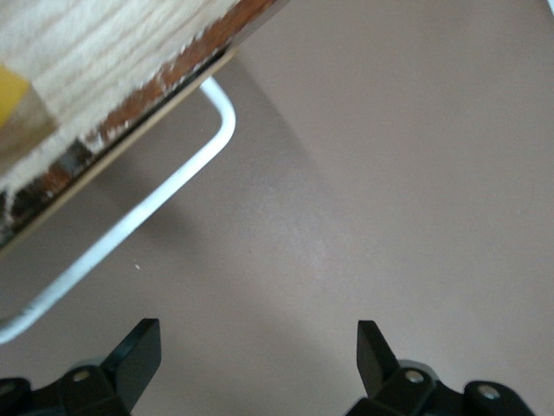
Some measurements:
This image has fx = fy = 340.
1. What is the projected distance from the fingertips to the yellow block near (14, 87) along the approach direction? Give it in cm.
approximately 0.7 cm
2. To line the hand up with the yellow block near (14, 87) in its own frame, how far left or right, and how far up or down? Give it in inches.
left 4.6 in / up 4.8 in
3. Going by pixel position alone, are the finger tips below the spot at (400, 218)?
yes
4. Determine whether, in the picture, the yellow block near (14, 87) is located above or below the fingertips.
above
